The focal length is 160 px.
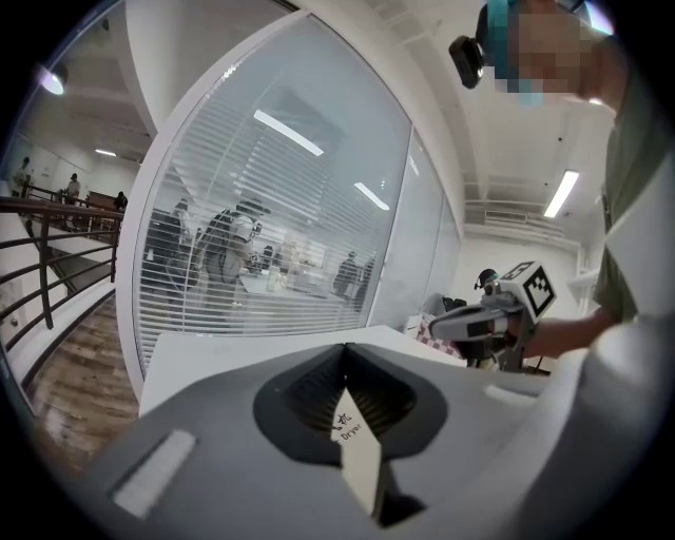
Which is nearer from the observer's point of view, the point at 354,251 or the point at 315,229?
the point at 315,229

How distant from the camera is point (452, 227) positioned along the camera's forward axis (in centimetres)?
222.7

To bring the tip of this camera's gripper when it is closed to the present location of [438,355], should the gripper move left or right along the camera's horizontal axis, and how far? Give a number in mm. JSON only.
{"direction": "right", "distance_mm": 525}

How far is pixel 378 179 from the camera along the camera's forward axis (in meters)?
0.805

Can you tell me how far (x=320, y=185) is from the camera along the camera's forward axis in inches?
23.35

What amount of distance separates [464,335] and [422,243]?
139.2 cm

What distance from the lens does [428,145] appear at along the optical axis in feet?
3.772

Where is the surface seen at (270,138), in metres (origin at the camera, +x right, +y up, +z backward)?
(-0.234, 0.437, -0.421)

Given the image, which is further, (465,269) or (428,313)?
(465,269)

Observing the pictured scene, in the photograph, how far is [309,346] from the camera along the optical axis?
561mm

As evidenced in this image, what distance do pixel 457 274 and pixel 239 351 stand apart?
4153 mm

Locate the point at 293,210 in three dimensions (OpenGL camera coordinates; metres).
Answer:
(-0.169, 0.211, -0.547)

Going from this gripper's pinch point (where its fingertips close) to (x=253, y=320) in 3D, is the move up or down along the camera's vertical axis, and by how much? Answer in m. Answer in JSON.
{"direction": "down", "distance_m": 0.130}

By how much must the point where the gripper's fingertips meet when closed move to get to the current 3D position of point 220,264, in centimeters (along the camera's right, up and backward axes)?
(-36.8, 6.5, -30.5)

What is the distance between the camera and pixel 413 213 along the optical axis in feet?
3.763

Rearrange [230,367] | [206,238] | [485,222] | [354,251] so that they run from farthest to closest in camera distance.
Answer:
[485,222] > [354,251] > [206,238] > [230,367]

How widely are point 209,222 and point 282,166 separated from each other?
302 mm

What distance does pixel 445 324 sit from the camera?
18.4 cm

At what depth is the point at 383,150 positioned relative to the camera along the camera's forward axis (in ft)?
2.586

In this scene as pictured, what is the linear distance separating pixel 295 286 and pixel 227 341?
1.009ft

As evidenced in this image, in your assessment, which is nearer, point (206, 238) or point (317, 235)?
point (206, 238)

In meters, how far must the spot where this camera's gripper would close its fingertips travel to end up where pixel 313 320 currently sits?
0.617

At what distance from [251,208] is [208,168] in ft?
0.590

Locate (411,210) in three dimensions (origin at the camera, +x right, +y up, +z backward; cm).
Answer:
(54.9, 44.3, -111.6)

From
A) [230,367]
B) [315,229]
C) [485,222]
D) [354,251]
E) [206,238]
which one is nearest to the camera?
[230,367]

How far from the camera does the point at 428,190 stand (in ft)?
4.301

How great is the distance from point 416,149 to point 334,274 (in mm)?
1230
